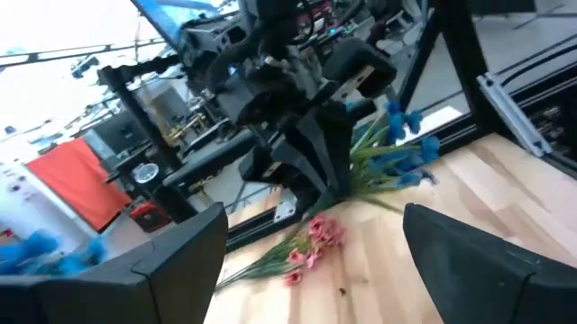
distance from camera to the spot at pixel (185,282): 0.07 metres
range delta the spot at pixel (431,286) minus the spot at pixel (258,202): -0.68 metres
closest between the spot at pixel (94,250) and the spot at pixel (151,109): the spot at pixel (94,250)
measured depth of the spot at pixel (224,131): 0.98 metres
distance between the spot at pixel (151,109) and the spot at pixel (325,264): 0.84 metres
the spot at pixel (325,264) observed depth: 0.47 metres
